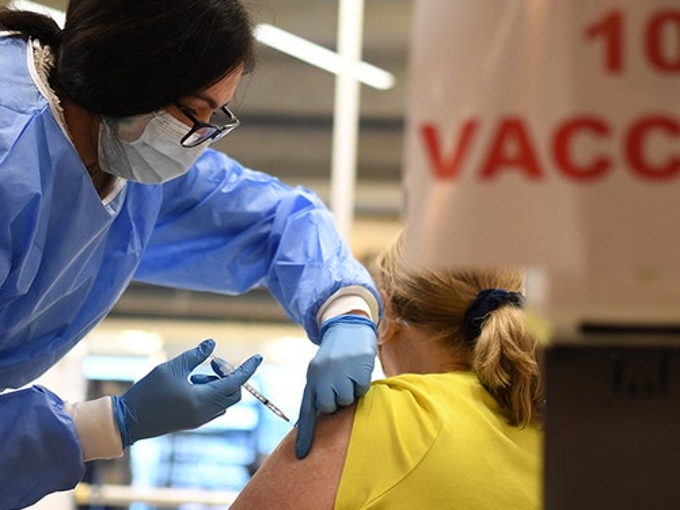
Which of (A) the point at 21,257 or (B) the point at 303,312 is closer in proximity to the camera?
(A) the point at 21,257

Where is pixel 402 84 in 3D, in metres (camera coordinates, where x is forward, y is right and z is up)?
(4.86, 0.29, 0.78)

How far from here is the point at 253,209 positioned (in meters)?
1.80

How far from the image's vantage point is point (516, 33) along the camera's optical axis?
27.4 inches

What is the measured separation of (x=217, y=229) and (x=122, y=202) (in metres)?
0.27

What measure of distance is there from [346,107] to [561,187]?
345 centimetres

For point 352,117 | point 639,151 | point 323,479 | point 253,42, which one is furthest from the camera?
point 352,117

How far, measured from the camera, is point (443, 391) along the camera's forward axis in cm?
139

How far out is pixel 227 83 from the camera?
149cm

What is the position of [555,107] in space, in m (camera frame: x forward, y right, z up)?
(0.68, 0.14, 0.09)

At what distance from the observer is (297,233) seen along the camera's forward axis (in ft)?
5.74

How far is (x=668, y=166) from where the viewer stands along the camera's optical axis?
0.67 m

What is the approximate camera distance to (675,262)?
0.66 m

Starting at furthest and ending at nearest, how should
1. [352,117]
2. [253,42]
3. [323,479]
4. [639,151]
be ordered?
[352,117] > [253,42] > [323,479] > [639,151]

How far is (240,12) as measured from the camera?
1.47 m

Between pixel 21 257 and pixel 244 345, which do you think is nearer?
pixel 21 257

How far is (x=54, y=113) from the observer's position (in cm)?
138

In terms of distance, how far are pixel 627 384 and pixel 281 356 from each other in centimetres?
407

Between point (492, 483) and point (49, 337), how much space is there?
2.20ft

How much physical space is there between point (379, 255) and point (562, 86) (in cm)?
105

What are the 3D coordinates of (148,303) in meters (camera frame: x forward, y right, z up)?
(5.38, -0.98, -0.25)

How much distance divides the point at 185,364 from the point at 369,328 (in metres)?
0.28

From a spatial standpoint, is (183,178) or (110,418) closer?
(110,418)
